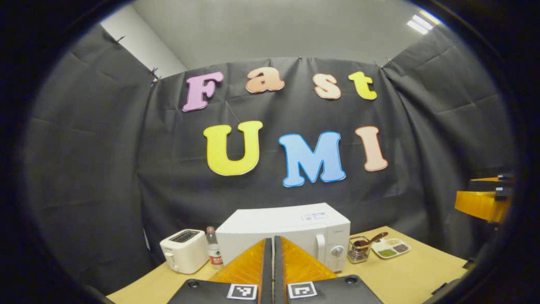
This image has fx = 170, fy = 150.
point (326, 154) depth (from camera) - 89 cm
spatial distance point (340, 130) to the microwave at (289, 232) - 75 cm
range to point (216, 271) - 49 cm
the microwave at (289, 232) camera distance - 43 cm
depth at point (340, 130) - 93 cm
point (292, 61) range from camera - 112 cm
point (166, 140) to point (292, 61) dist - 113 cm
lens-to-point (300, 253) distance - 11 cm
